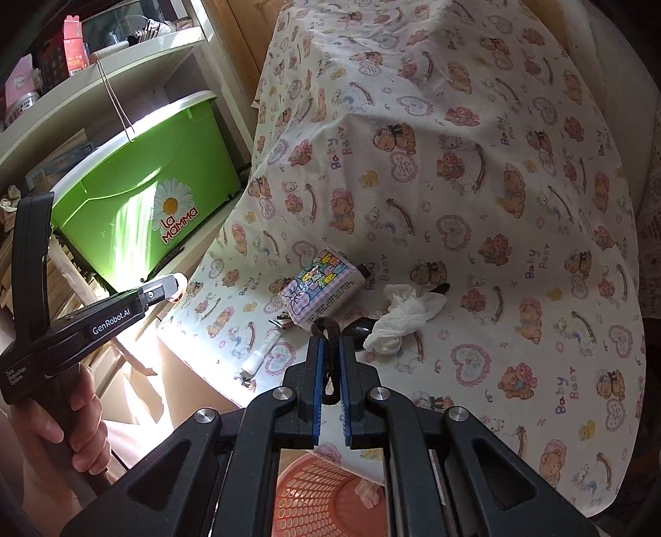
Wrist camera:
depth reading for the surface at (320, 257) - 25.2 centimeters
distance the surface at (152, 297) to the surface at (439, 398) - 22.5 centimeters
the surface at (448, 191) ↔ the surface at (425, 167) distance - 2.9 centimeters
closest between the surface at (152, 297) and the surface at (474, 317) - the surface at (152, 297)
